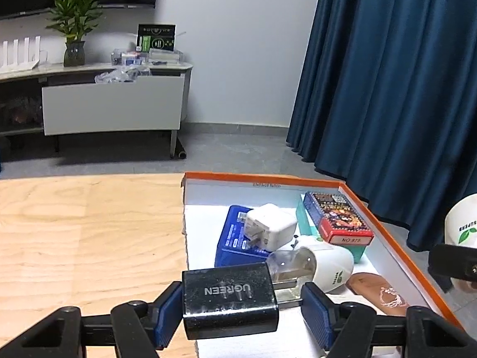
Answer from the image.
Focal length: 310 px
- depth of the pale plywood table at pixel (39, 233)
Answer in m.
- 0.315 m
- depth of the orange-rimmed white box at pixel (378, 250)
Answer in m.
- 0.353 m
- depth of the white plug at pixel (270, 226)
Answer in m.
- 0.291 m
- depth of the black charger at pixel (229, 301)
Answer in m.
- 0.139 m
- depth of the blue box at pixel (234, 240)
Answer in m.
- 0.310 m
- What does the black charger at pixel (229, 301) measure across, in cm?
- 4.3 cm
